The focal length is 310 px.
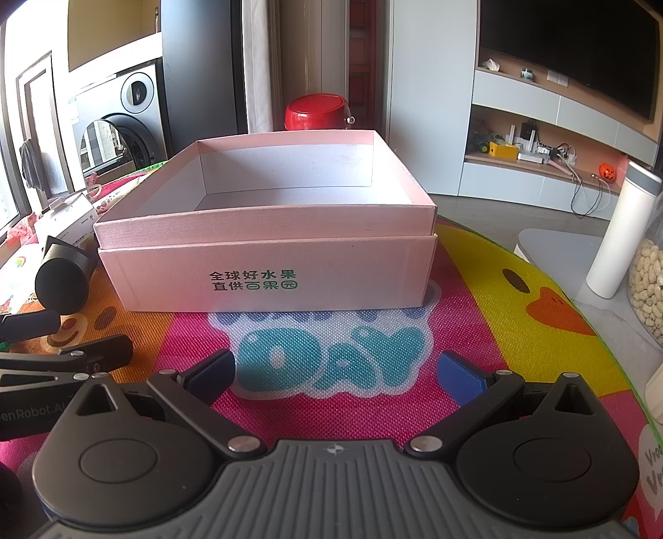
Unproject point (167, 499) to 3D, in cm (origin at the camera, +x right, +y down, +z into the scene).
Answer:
(-2.8, 3.7, 3.7)

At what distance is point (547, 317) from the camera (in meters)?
0.18

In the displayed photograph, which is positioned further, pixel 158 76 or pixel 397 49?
pixel 397 49

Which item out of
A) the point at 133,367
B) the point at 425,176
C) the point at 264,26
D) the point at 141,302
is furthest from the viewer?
the point at 425,176

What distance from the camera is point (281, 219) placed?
14.7 cm

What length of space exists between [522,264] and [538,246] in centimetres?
32.7

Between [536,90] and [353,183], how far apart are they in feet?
5.56

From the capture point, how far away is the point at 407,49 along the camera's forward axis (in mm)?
1189

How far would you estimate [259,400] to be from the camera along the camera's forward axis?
13.8 centimetres

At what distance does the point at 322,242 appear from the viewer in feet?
0.51

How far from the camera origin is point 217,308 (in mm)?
180

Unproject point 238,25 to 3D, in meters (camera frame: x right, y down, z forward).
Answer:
(-0.357, -0.929, 0.802)

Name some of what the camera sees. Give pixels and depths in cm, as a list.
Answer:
- bright cartoon mat (332, 415): 13.2 cm
- pink box (265, 265): 16.2 cm

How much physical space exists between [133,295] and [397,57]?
5.229 feet

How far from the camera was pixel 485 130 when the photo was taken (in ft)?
5.29

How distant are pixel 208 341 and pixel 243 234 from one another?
2.58 inches

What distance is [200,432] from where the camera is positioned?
58mm

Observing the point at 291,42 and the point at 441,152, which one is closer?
the point at 291,42
